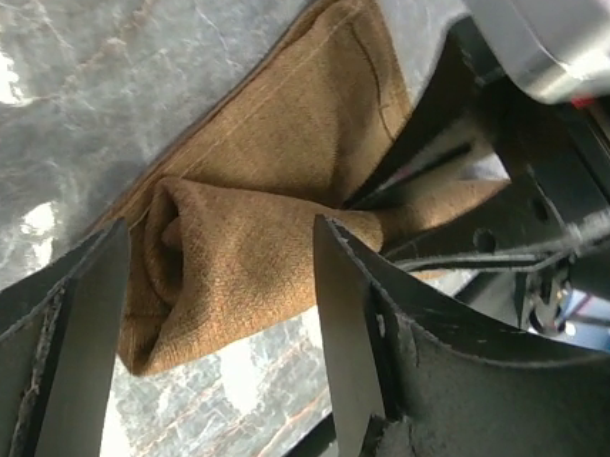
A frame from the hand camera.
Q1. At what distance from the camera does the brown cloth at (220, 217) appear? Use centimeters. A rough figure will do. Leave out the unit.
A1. 18

